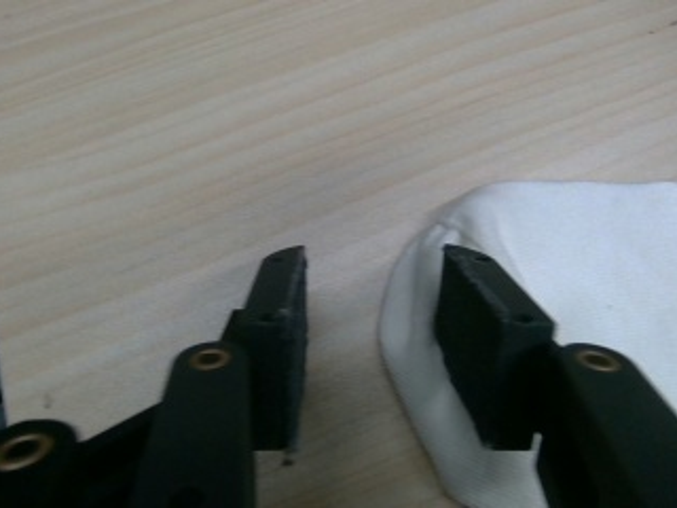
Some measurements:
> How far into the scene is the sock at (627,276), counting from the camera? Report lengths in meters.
The sock at (627,276) appears at a camera distance of 0.116 meters.
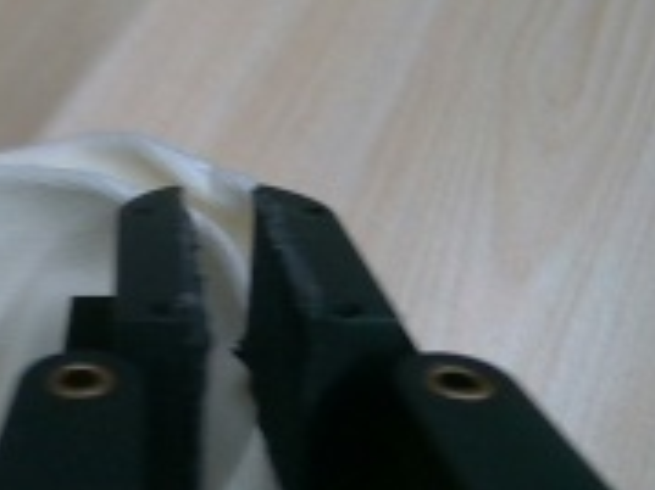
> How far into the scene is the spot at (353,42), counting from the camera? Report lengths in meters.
The spot at (353,42) appears at a camera distance of 0.195 meters.
